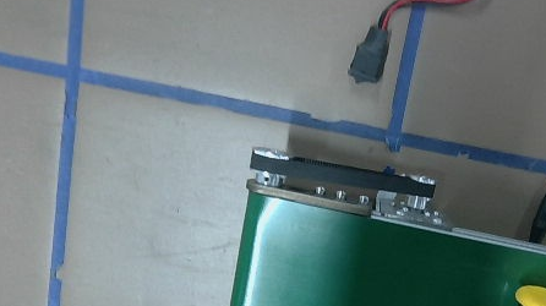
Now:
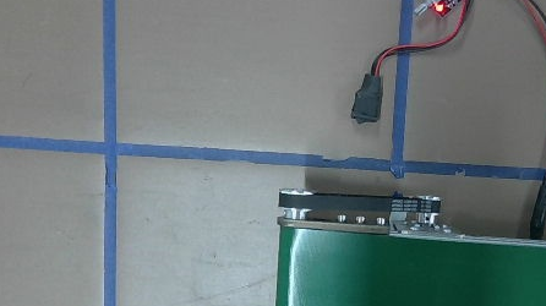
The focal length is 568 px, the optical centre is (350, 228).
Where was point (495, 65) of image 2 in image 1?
[521, 36]
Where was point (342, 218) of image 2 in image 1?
[320, 190]
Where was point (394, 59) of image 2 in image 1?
[407, 12]
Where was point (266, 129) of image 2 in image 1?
[251, 75]
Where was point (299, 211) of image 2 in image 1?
[272, 176]
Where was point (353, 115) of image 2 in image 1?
[350, 72]
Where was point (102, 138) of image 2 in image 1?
[64, 61]
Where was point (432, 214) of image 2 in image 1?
[424, 199]
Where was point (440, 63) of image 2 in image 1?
[459, 24]
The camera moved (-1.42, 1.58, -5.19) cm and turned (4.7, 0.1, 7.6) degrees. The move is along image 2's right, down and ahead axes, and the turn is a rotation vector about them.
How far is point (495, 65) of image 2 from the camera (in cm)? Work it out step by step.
In image 1: (521, 36)
Lens distortion: small
Corrected for the turn = (521, 36) rotated by (-4.7, -0.1, -7.6) degrees = (492, 66)
Shift in x = 492 - 495 = -3 px, too small to triangulate
Depth: about 45.9 cm
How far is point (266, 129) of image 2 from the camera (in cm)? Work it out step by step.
In image 1: (251, 75)
Lens distortion: small
Corrected for the turn = (251, 75) rotated by (-4.7, -0.1, -7.6) degrees = (236, 138)
Shift in x = 236 - 266 = -30 px
Pixels from centre = 236 - 350 = -114 px
Depth = (focal length * move right - pixels from centre * move ahead) / shift = (568 * (-1.42) - (-114) * (-5.19)) / (-30) = (-806.56 - 591.66) / (-30) = -1398.22 / (-30) = 46.6 cm
